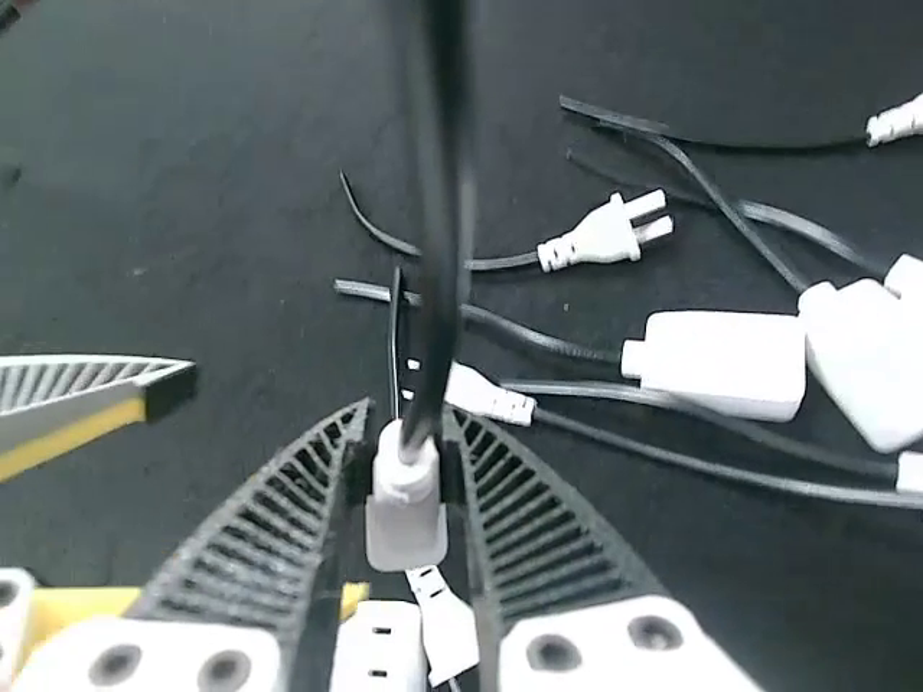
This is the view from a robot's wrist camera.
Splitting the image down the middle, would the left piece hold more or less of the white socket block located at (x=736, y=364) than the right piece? Less.
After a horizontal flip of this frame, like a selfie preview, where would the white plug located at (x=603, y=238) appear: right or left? Left.
